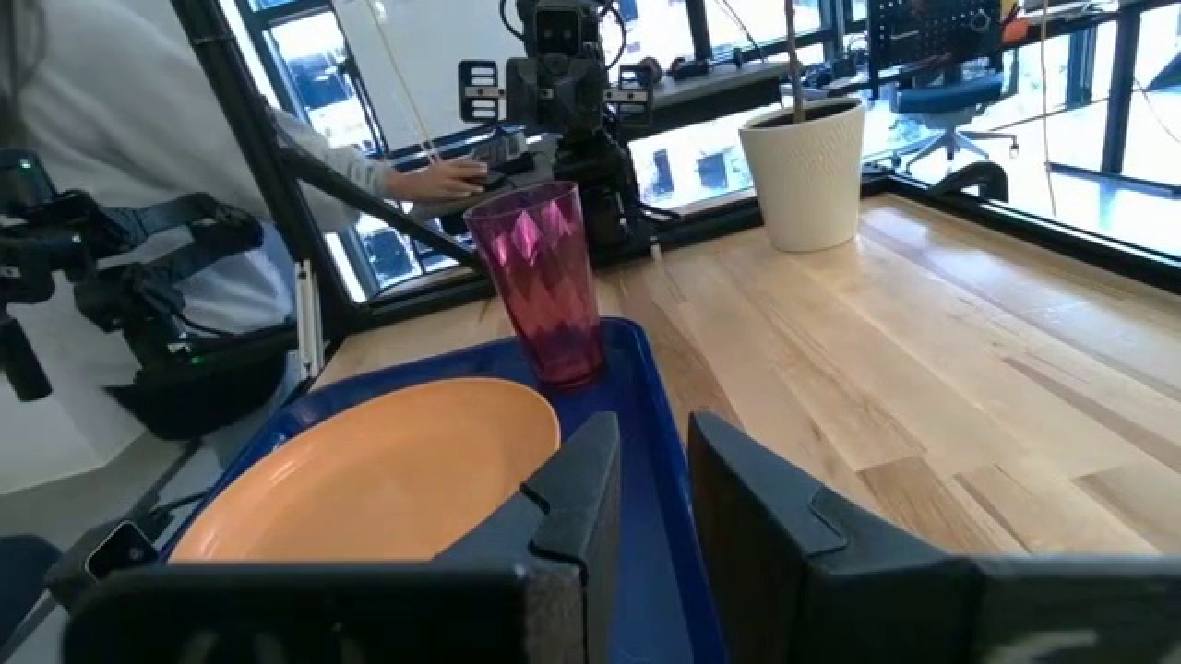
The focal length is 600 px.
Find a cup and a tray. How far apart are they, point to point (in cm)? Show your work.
Cup: at (526, 224), depth ≈ 43.6 cm
Tray: at (667, 629), depth ≈ 28.3 cm
Gap in the image plane ≈ 23.7 cm
Depth gap = 43.6 - 28.3 = 15.3 cm
Straight-line distance = √(gap in the image plane² + depth gap²) = √(23.7² + 15.3²) = 28.2 cm
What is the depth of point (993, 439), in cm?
33.7
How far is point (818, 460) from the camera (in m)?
0.359
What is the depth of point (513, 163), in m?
1.219
